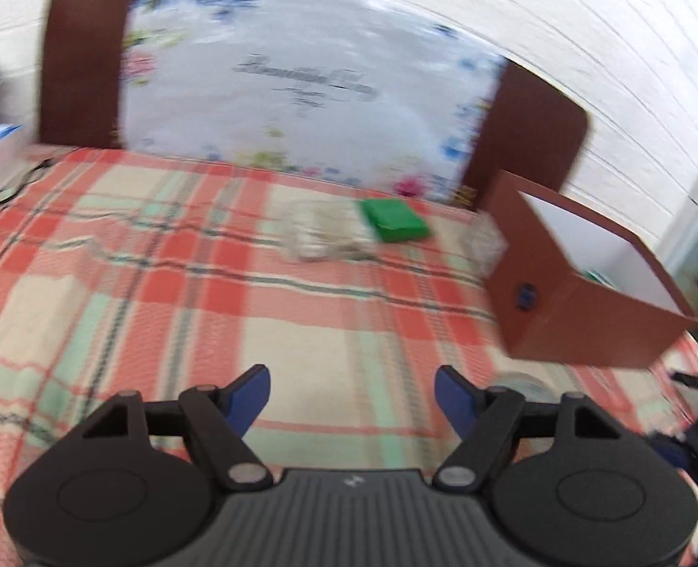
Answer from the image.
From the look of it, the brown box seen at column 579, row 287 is 0.23 m from the camera.
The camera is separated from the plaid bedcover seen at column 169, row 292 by 0.24 m.
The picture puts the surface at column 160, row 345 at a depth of 0.20 m.
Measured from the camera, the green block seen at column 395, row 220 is 0.37 m away.
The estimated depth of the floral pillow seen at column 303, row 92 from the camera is 0.39 m.
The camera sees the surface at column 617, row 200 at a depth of 0.57 m.
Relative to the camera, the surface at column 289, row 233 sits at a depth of 0.32 m.
